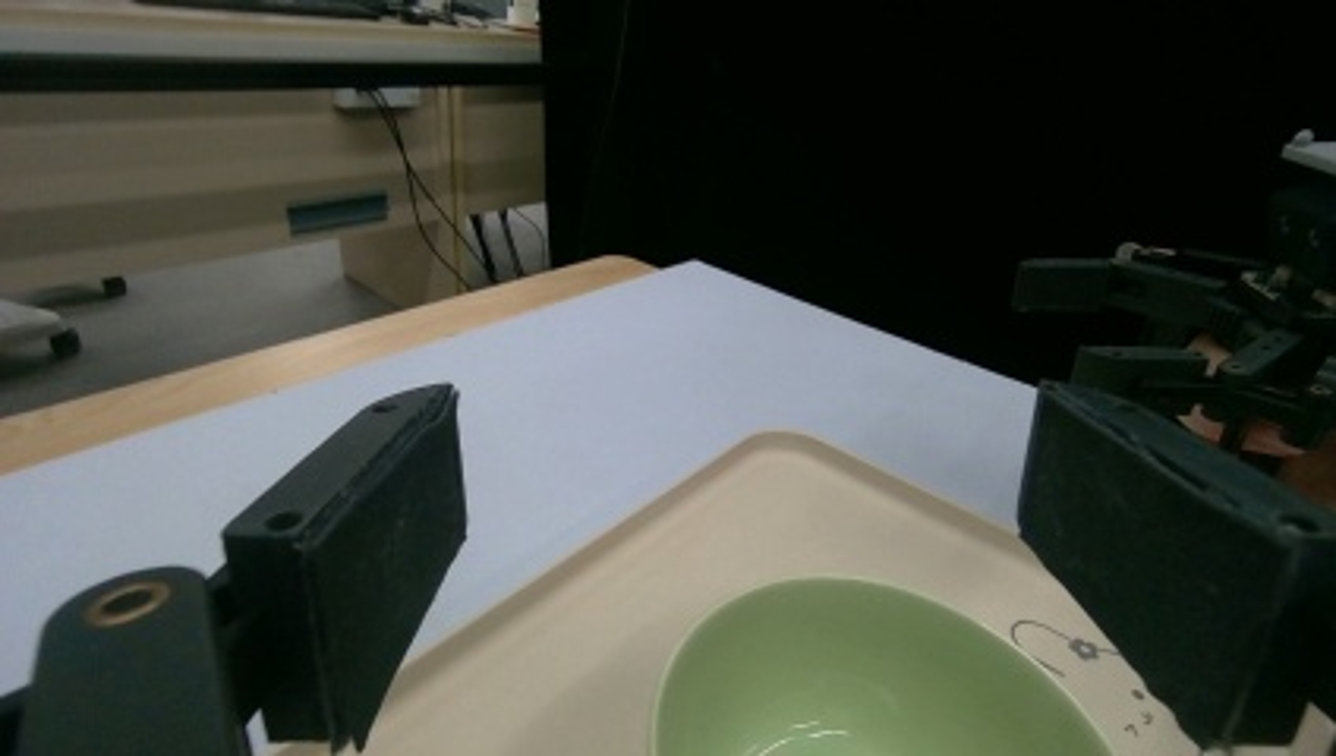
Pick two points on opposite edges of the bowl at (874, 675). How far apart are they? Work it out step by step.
Real size ≈ 10.5 cm
Edge pixels: (672, 667), (1041, 667)
Apparent size = 1041 - 672 = 369 px
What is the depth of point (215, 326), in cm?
156.8
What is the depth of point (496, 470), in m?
0.35
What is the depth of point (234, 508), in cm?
31.0
